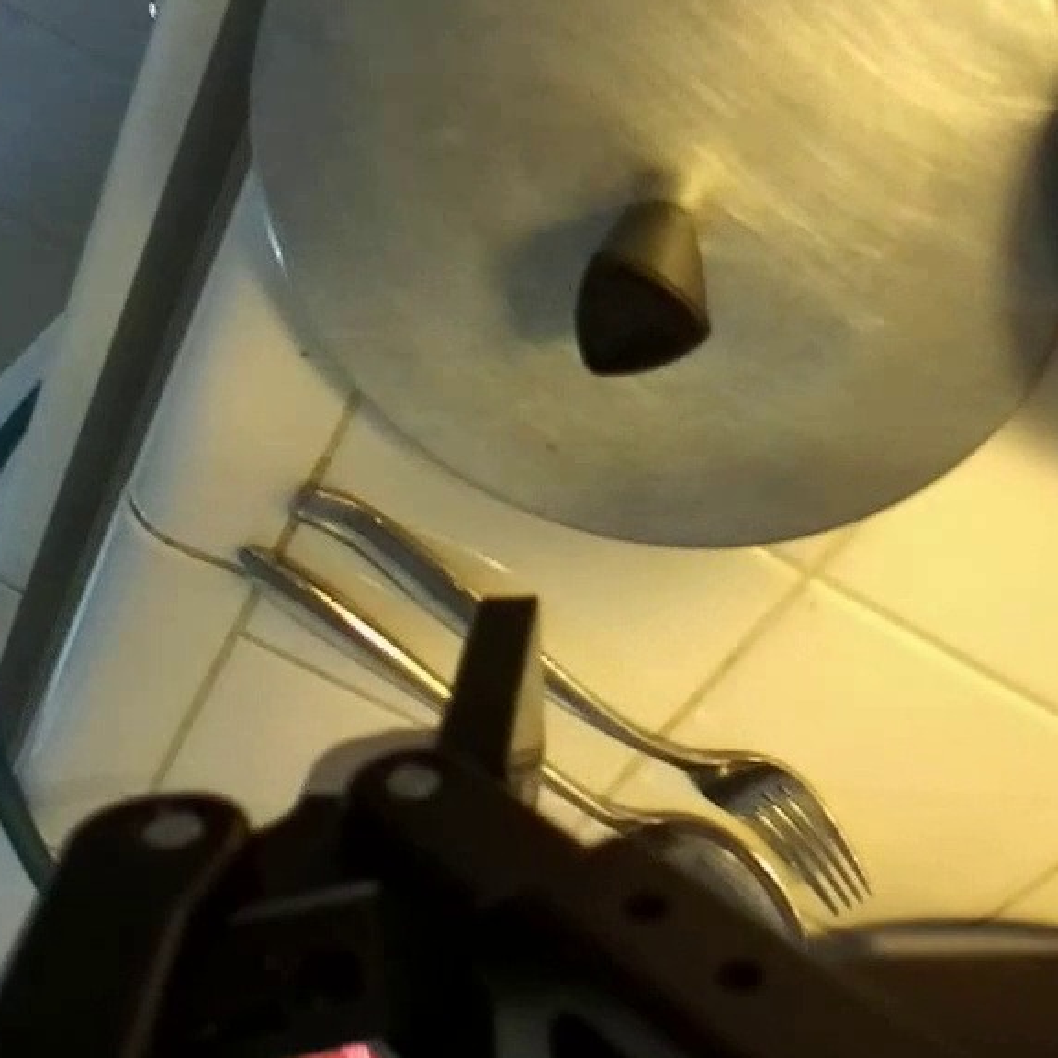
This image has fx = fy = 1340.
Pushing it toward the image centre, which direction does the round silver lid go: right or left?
left
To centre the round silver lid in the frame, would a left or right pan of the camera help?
right
